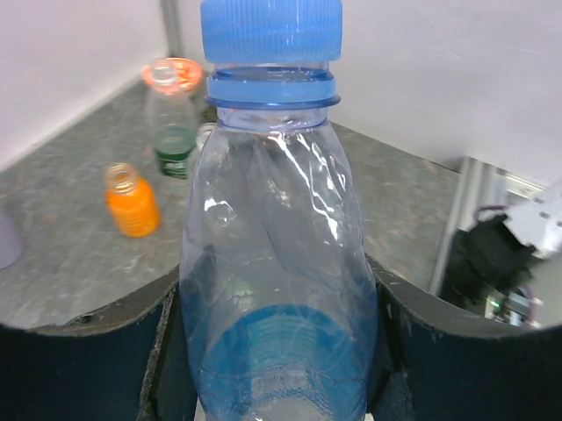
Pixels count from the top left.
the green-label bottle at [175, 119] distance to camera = 45 cm
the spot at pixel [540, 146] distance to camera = 64 cm
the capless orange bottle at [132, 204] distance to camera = 46 cm
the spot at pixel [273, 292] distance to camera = 9 cm
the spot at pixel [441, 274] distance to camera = 54 cm
